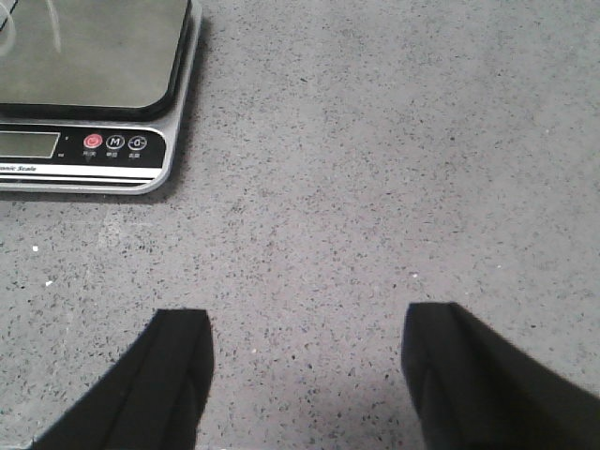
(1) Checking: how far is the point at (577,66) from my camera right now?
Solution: 15.6in.
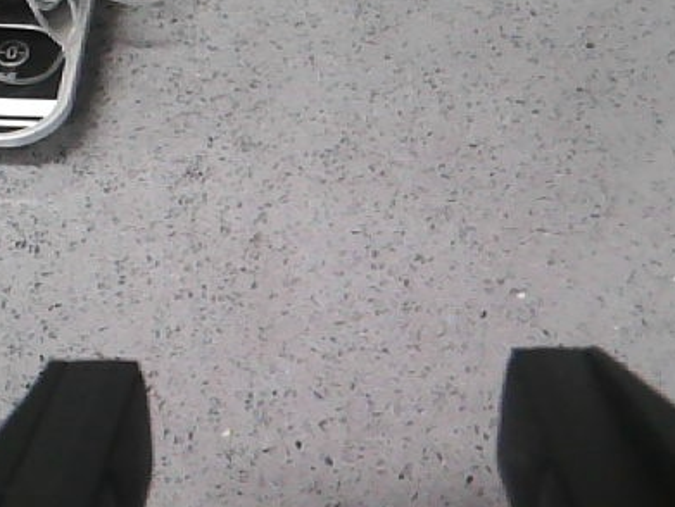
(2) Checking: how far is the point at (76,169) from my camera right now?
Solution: 12.0in.
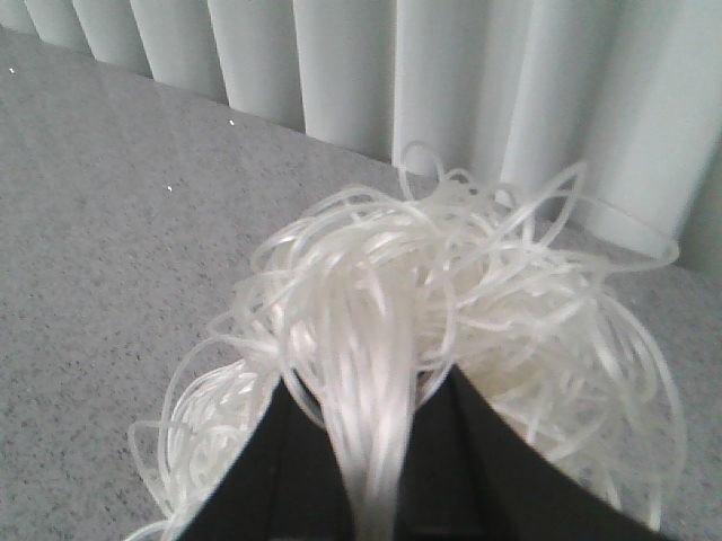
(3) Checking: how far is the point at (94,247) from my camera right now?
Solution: 21.9in.
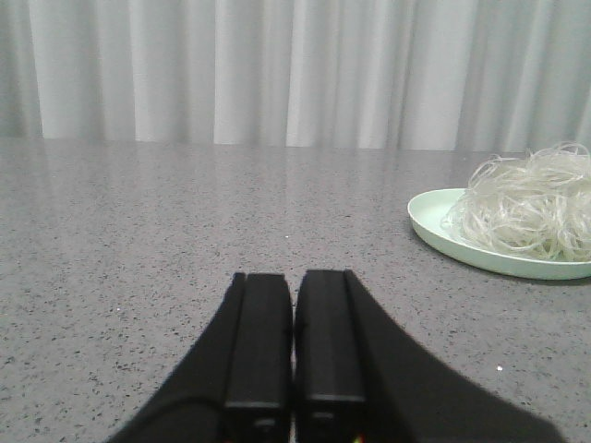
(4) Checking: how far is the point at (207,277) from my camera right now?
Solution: 13.5in.
